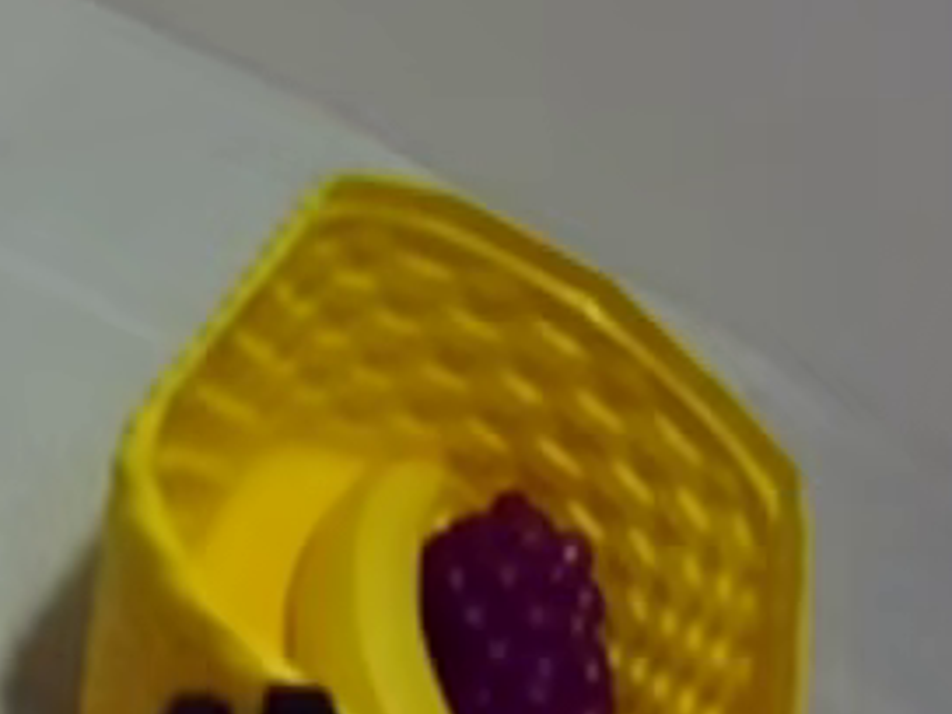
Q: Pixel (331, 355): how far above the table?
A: Around 4.3 centimetres.
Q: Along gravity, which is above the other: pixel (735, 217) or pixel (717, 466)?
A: Pixel (717, 466).
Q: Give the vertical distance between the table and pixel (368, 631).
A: Around 3.5 centimetres.
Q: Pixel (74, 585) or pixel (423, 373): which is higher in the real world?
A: Pixel (423, 373).
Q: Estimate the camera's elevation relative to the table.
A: Around 29.5 centimetres.
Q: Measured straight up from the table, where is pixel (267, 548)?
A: Around 0.0 centimetres.
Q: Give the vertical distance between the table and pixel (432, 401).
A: Around 3.7 centimetres.
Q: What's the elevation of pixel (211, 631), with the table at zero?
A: Around 10.3 centimetres.
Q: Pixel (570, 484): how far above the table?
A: Around 4.0 centimetres.
